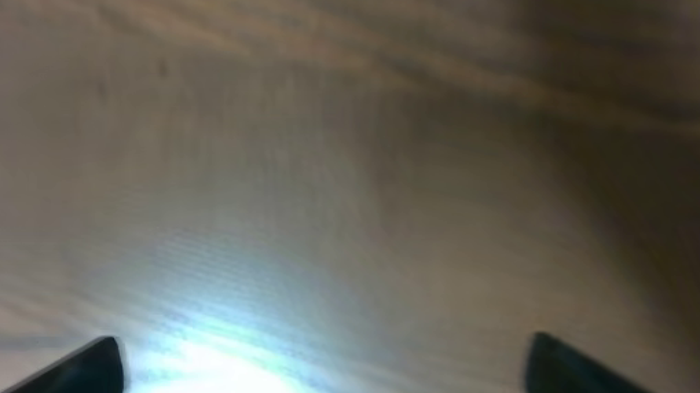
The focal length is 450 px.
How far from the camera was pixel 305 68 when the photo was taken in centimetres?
25.5

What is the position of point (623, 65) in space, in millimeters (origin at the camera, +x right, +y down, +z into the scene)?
(150, -72, 255)

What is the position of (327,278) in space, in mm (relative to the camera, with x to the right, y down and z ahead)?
(-13, 46, 247)

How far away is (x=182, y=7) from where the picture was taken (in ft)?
0.845

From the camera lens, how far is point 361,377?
243 millimetres

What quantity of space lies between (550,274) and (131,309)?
0.235m

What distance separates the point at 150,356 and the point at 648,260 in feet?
0.915

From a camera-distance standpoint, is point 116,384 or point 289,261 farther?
point 289,261

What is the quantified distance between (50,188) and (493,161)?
255 mm

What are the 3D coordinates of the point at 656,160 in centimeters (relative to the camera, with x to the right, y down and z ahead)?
(16.5, -2.0, 25.2)

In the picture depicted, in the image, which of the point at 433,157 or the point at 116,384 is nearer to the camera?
the point at 116,384

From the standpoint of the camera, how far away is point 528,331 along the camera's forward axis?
0.805 feet

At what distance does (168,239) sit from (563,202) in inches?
8.68

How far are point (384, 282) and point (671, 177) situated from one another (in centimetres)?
16.5

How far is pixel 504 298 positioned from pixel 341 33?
173 mm

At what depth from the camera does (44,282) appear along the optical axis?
24.6 cm

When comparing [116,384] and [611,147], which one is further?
[611,147]

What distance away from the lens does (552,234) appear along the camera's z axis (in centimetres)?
24.9

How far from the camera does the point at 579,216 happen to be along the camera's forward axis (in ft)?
0.819

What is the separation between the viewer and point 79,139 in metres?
0.252

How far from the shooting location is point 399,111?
254 mm
